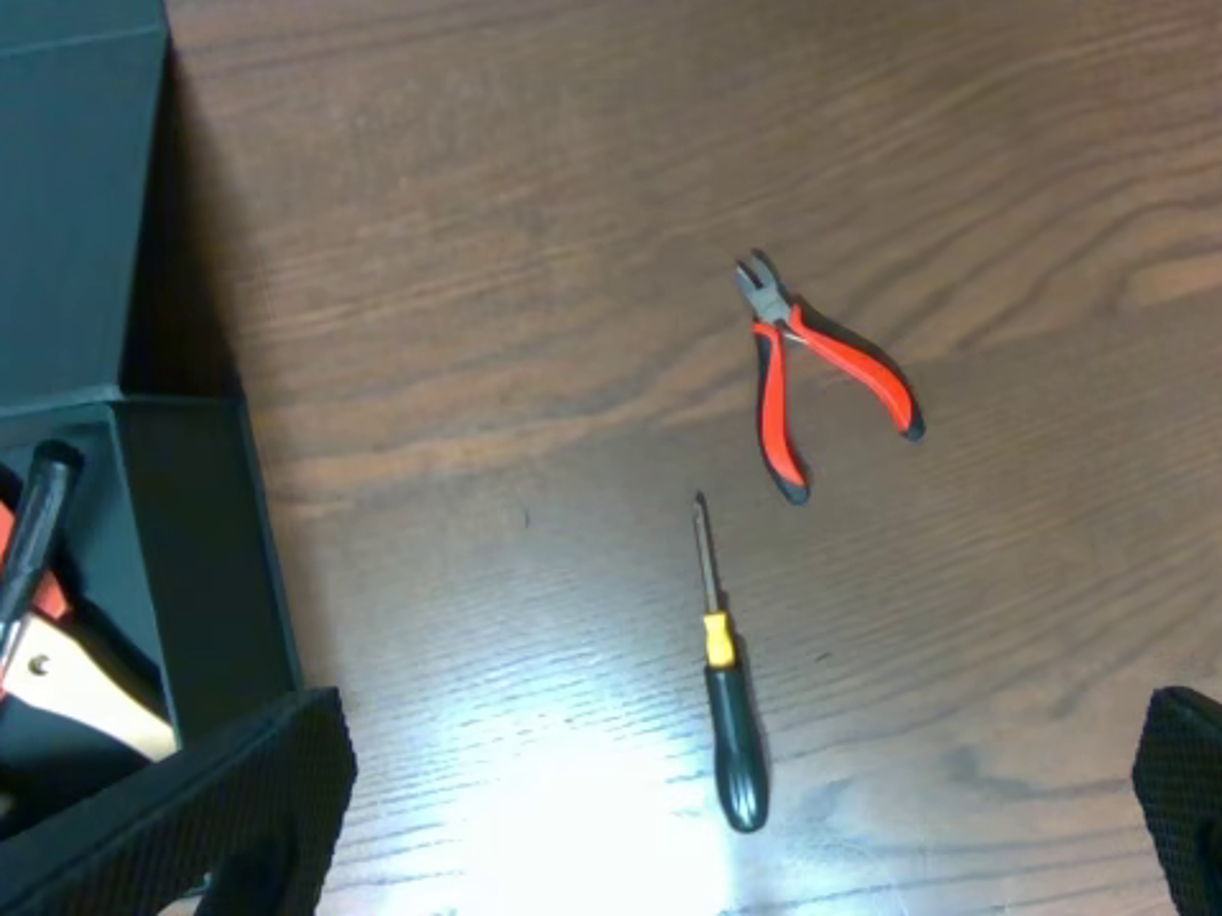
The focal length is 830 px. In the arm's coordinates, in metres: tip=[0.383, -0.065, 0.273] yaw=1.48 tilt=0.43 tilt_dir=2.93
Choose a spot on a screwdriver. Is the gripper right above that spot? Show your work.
Screwdriver: at (725, 700)
Where the gripper would land: (706, 529)
Offset right in the picture ≈ 0.009 m
Offset up in the picture ≈ -0.075 m
Picture right, in the arm's axes = (cos(yaw), sin(yaw)) = (cos(1.48), sin(1.48)) = (0.091, 0.996)
Picture up, in the arm's axes = (-sin(yaw), cos(yaw)) = (-0.996, 0.091)
Move = offset right × picture right + offset up × picture up = 0.009 × (0.091, 0.996) + (-0.075) × (-0.996, 0.091) = (0.076, 0.002) m
Target = tip + move = (0.383, -0.065) + (0.076, 0.002) = (0.459, -0.063) m
Distance to move = √(0.076² + 0.002²) = 0.076 m
Lined up (within 0.02 m)? 0.076 ≥ 0.02, so no
